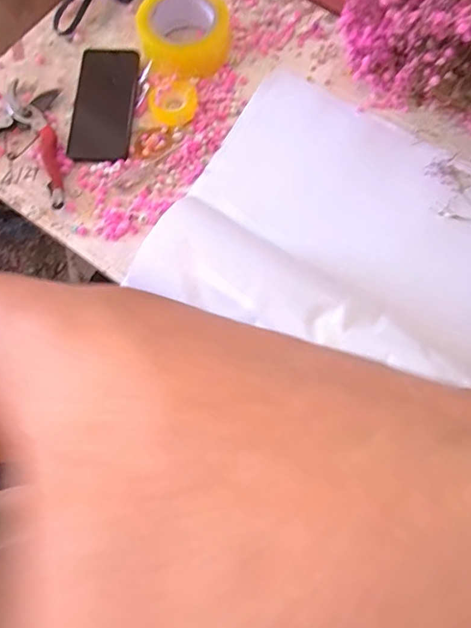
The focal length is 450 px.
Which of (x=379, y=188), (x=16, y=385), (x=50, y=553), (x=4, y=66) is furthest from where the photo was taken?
(x=4, y=66)

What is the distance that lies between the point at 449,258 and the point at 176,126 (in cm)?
36.2

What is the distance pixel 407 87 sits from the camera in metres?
0.565

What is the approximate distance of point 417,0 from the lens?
0.484m

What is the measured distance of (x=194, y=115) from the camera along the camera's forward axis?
1.829 feet

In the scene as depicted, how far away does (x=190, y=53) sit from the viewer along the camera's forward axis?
0.560 metres

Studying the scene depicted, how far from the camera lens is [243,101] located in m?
0.576

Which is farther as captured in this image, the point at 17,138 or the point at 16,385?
the point at 17,138

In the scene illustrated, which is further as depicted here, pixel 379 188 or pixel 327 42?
pixel 327 42

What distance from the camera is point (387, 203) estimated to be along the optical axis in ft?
1.721

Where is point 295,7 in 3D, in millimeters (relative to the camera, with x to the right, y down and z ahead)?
(85, -433, 626)

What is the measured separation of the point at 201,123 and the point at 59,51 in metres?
0.236

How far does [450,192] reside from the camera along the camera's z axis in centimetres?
52.0

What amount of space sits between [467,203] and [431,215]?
0.041 m

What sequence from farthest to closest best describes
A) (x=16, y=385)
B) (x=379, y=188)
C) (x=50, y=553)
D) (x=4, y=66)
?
(x=4, y=66)
(x=379, y=188)
(x=50, y=553)
(x=16, y=385)

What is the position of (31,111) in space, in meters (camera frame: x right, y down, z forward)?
(-0.255, -0.253, 0.556)

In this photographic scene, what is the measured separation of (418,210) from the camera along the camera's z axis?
52.1 centimetres

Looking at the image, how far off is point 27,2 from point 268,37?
0.714 m

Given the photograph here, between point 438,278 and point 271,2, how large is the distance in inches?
17.89

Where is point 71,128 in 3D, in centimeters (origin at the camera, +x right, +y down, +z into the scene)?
(-20.3, -23.0, 55.3)

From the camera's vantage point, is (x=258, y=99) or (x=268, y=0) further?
(x=268, y=0)

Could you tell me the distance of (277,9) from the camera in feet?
2.042

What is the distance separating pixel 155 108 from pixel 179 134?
0.153ft
